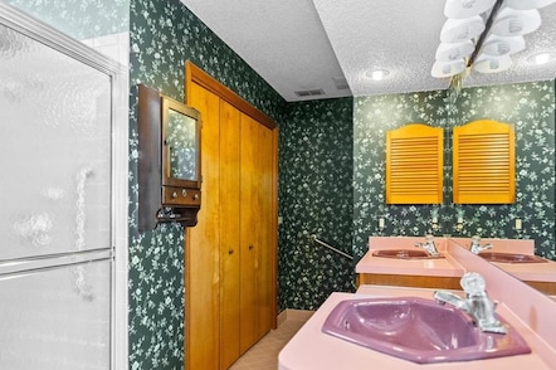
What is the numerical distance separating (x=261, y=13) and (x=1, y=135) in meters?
1.64

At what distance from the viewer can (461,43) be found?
1610mm

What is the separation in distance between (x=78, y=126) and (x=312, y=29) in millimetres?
1683

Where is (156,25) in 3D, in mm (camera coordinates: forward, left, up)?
(2003, 672, 879)

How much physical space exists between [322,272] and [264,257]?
0.84m

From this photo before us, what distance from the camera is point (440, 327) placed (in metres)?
1.16

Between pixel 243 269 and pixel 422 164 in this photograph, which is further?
pixel 243 269

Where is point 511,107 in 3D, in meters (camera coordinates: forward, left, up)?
(1.45, -1.00, 0.33)

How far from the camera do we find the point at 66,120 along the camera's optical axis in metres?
1.59

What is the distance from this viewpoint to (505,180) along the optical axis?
1.61m

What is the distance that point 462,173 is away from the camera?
79.7 inches

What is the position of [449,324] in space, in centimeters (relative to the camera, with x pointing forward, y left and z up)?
(114, -60, -49)

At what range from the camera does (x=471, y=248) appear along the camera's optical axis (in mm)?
1852

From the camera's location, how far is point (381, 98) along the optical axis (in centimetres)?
269

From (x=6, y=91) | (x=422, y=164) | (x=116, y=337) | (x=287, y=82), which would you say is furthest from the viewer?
(x=287, y=82)

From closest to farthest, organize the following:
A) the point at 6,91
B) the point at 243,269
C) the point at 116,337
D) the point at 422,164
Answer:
the point at 6,91
the point at 116,337
the point at 422,164
the point at 243,269

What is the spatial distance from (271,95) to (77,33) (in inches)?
80.8

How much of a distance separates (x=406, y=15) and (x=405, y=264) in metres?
1.39

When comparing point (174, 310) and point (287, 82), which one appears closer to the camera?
point (174, 310)

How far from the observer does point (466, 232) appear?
2005 millimetres

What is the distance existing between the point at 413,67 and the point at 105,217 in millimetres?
2049

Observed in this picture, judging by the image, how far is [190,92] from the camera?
2294 millimetres
